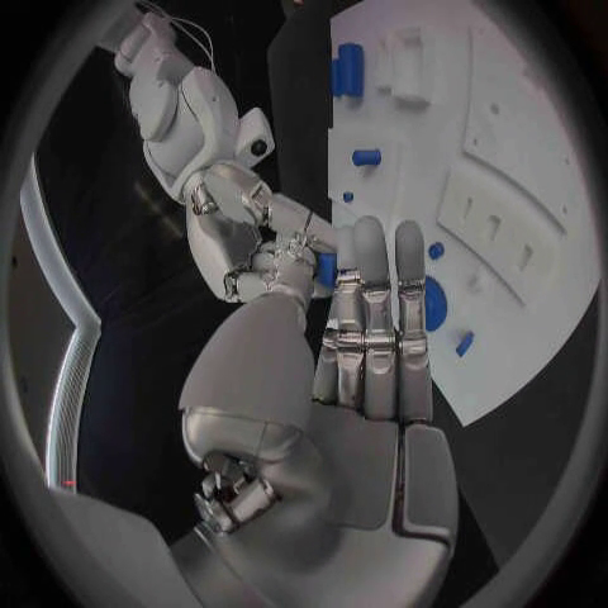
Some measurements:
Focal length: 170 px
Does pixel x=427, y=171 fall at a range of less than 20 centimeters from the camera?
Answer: yes
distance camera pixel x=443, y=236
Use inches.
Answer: 5.0 inches
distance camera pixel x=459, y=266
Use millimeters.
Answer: 122 millimeters
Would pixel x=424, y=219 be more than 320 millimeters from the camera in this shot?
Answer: no
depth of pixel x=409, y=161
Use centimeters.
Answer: 13.2 centimeters
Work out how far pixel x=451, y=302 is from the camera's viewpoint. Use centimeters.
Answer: 13.9 centimeters
